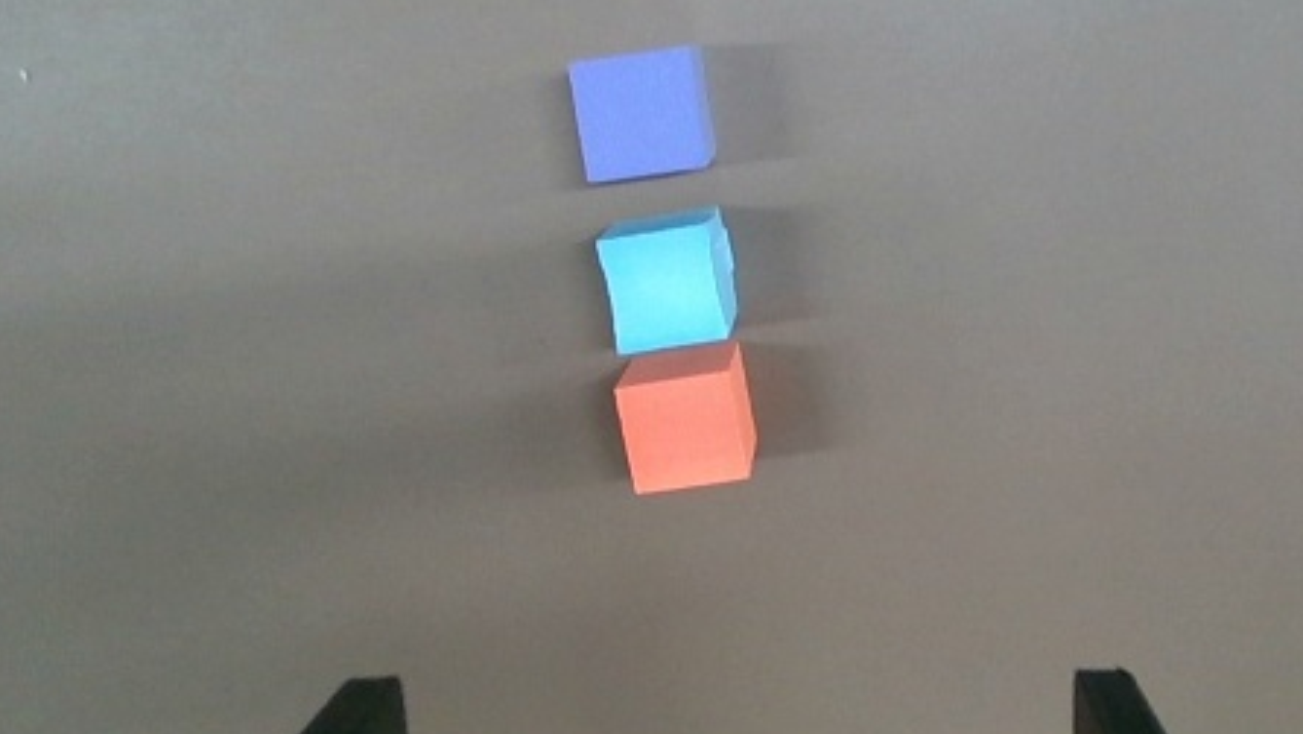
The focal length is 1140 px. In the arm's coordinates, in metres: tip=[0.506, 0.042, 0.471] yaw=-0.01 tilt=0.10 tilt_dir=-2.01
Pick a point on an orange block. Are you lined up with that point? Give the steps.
Orange block: pixel (688, 434)
Going straight down, the gripper lands at: (824, 211)
Error right in the image ≈ -0.071 m
Error up in the image ≈ -0.109 m
Image right, in the arm's axes = (cos(yaw), sin(yaw)) = (cos(-0.01), sin(-0.01)) = (1.000, -0.010)
Image up, in the arm's axes = (-sin(yaw), cos(yaw)) = (0.010, 1.000)
Move = error right × image right + error up × image up = -0.071 × (1.000, -0.010) + (-0.109) × (0.010, 1.000) = (-0.072, -0.108) m
New position = tip + move = (0.506, 0.042) + (-0.072, -0.108) = (0.434, -0.066) m
Length of the move = √((-0.072)² + (-0.108)²) = 0.130 m
Lined up (within 0.02 m)? 0.130 ≥ 0.02, so no
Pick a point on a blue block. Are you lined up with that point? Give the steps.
Blue block: pixel (664, 261)
Going straight down, the gripper lands at: (824, 211)
Error right in the image ≈ -0.081 m
Error up in the image ≈ -0.019 m
Image right, in the arm's axes = (cos(yaw), sin(yaw)) = (cos(-0.01), sin(-0.01)) = (1.000, -0.010)
Image up, in the arm's axes = (-sin(yaw), cos(yaw)) = (0.010, 1.000)
Move = error right × image right + error up × image up = -0.081 × (1.000, -0.010) + (-0.019) × (0.010, 1.000) = (-0.081, -0.018) m
New position = tip + move = (0.506, 0.042) + (-0.081, -0.018) = (0.425, 0.024) m
Length of the move = √((-0.081)² + (-0.018)²) = 0.083 m
Lined up (within 0.02 m)? 0.083 ≥ 0.02, so no
